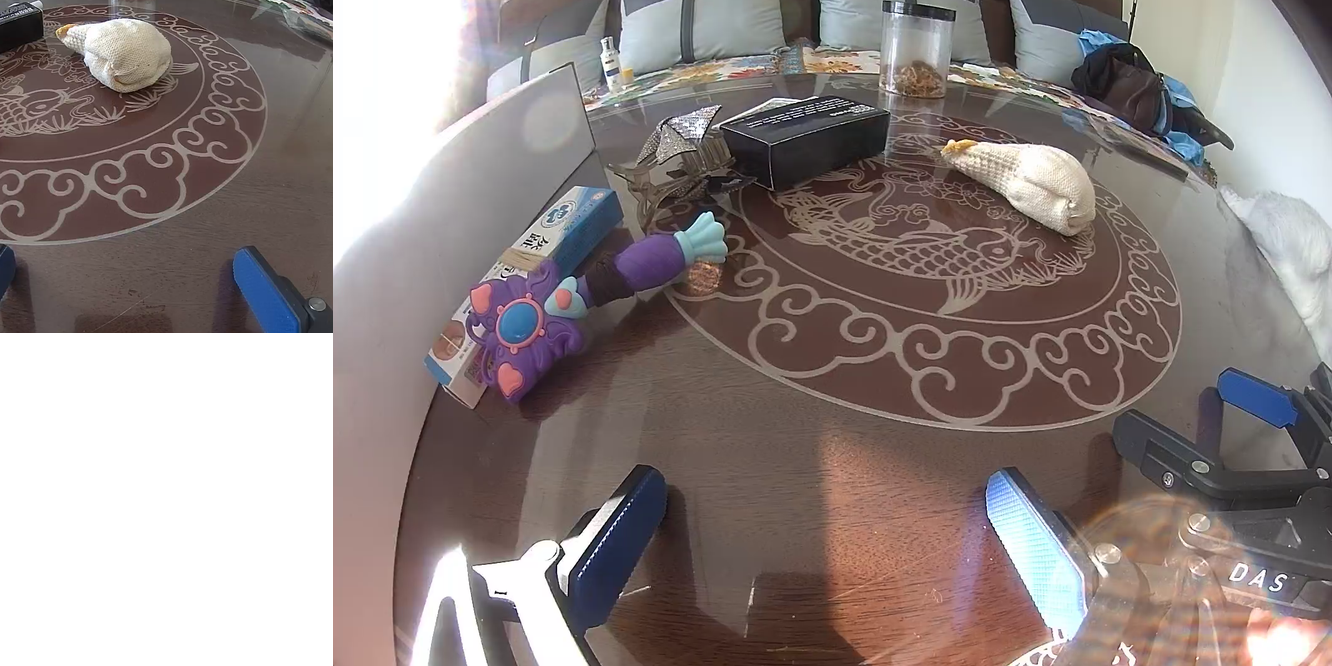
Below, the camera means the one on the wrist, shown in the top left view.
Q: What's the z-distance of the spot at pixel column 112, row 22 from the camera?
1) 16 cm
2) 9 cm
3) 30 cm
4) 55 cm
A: 1)
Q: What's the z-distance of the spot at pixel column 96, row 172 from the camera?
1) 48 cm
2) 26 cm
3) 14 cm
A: 3)
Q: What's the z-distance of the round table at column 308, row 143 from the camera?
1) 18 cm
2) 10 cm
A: 1)
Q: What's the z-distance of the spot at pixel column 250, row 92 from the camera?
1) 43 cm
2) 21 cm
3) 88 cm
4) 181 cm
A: 2)
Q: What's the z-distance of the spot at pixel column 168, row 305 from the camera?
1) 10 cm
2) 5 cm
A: 1)
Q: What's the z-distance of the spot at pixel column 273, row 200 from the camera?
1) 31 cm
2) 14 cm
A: 2)
